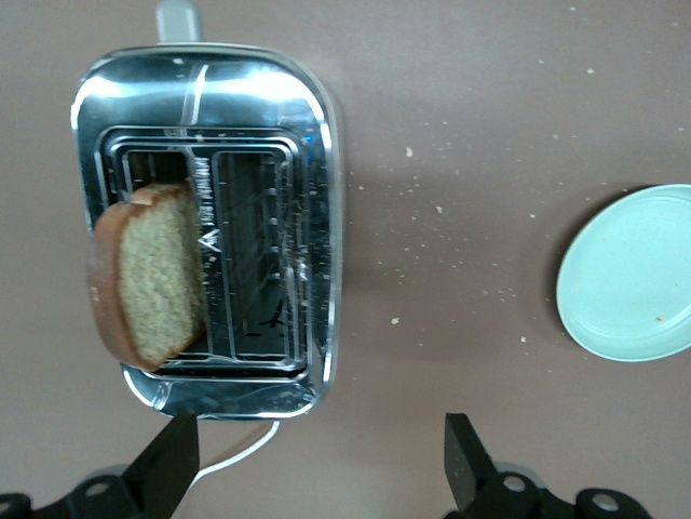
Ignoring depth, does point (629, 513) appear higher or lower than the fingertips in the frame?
In the frame, point (629, 513) appears lower than the fingertips.
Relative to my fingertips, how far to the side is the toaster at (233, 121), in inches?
The sideways correction needed to align the end effector with the toaster at (233, 121) is 2.1 inches to the left.
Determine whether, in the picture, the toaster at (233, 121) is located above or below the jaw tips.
The toaster at (233, 121) appears above the jaw tips in the picture.
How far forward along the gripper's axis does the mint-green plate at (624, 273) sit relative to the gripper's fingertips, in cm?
Moving straight along its axis, the tool tip reaches the level of the mint-green plate at (624, 273) after 29.0 centimetres.
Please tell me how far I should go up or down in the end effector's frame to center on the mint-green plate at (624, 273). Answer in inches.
For the arm to point straight at the mint-green plate at (624, 273), its up/down shift in the gripper's frame is 1.1 inches up.
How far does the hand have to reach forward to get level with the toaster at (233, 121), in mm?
Only counting the approach direction, the toaster at (233, 121) is forward of the fingertip plane by 77 millimetres.
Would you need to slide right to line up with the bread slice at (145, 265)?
Nope
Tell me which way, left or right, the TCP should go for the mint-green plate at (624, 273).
The mint-green plate at (624, 273) lies to the gripper's right.
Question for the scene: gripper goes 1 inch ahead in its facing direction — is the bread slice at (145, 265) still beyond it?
Yep
